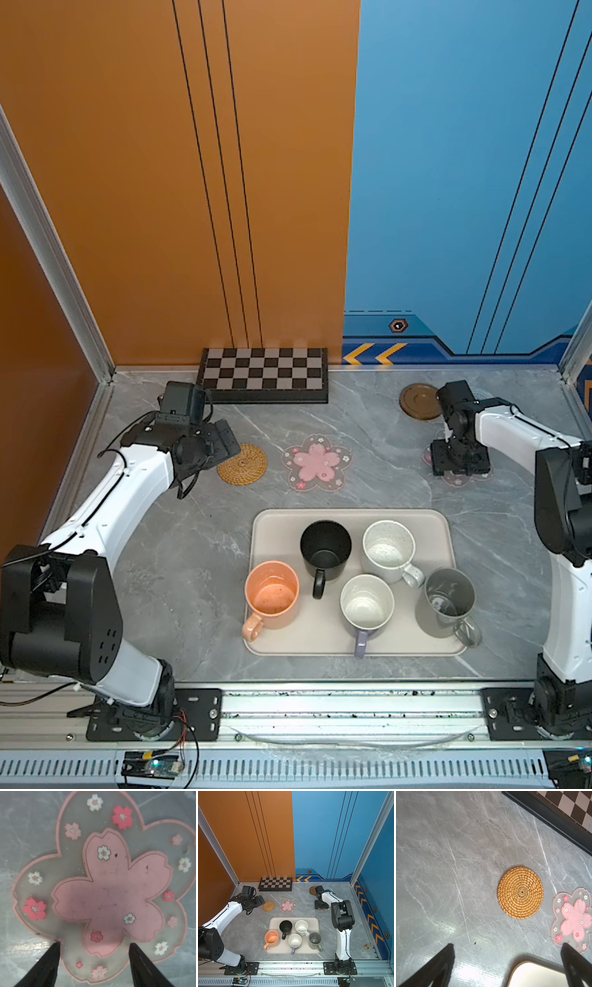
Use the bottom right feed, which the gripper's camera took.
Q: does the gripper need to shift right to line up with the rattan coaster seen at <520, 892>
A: Yes.
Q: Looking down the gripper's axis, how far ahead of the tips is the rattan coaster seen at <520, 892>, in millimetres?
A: ~150 millimetres.
